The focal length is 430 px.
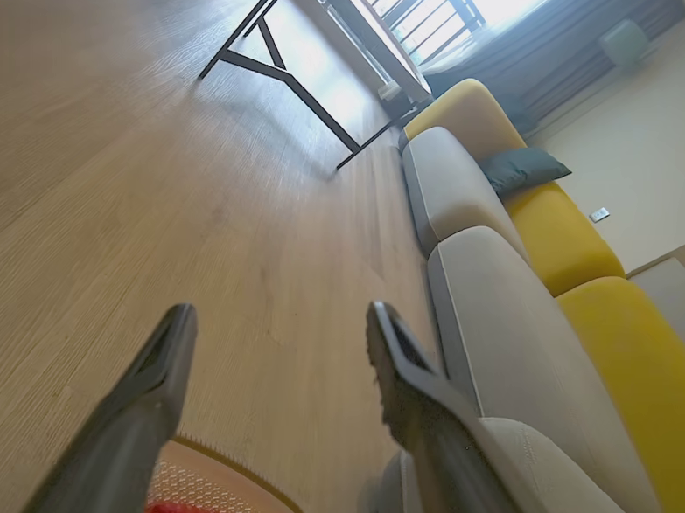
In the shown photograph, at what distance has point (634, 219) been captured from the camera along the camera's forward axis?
2.521 metres

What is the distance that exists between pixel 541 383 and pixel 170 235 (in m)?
0.997

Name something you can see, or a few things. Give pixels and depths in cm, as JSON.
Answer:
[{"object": "dark pillow", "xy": [522, 169], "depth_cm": 276.0}, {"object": "table", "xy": [365, 21], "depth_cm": 119.4}]

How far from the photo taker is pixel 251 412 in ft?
2.379

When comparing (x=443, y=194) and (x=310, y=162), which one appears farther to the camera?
(x=443, y=194)

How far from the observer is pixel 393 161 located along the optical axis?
2.660 metres

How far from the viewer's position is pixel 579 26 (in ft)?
10.503

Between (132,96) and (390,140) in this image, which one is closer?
(132,96)

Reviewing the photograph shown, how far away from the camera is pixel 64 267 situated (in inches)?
23.54

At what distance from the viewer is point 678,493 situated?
1.294 metres

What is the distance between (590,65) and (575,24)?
35.4 centimetres

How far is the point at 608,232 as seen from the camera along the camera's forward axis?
8.476 ft

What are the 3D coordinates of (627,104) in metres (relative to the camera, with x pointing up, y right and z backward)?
(1.057, 1.963, -3.173)

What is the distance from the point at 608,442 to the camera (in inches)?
42.81

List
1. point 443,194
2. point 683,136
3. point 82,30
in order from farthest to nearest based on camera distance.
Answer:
point 683,136 > point 443,194 > point 82,30

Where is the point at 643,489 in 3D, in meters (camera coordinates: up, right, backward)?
(-0.570, 0.729, -1.094)

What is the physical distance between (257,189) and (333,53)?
233.9 cm

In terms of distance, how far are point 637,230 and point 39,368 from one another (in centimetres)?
278.4
